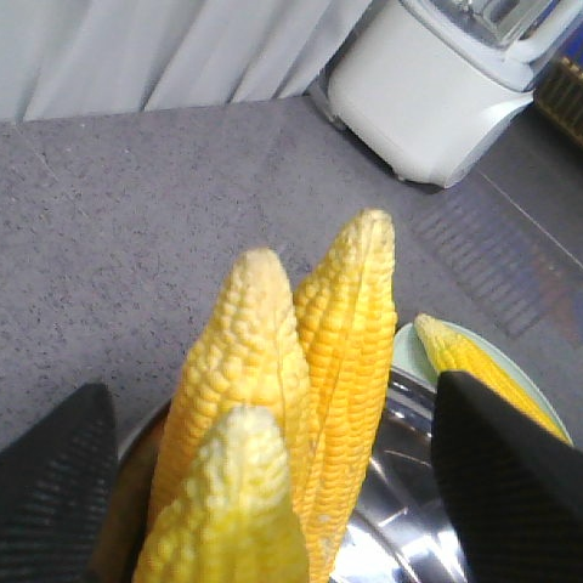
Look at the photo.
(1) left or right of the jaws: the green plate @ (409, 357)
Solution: right
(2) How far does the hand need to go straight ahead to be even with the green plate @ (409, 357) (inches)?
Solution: 13.2 in
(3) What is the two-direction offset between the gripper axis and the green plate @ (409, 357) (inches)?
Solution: 4.7 in to the right, then 7.2 in down
